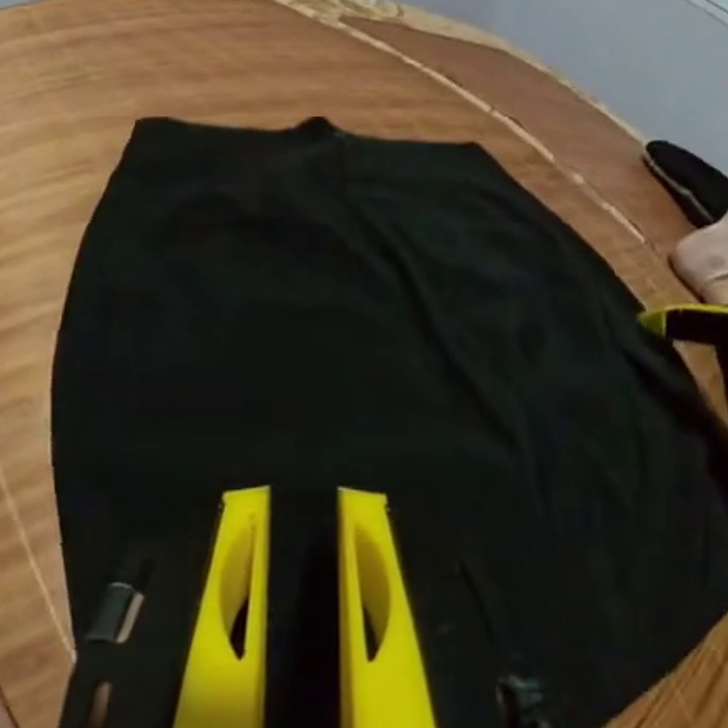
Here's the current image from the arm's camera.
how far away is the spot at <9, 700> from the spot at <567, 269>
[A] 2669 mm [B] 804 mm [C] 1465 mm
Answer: B
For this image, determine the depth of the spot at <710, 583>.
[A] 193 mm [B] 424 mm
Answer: B
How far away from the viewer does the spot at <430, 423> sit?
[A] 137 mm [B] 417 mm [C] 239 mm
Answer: B
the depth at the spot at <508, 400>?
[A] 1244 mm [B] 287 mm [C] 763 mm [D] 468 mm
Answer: D
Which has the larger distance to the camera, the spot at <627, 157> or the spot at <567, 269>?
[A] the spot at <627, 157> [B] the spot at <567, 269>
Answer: A
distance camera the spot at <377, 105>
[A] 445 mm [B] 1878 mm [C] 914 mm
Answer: C
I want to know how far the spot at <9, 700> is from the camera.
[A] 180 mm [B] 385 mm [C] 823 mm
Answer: A
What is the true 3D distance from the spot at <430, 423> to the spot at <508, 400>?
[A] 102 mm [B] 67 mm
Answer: A
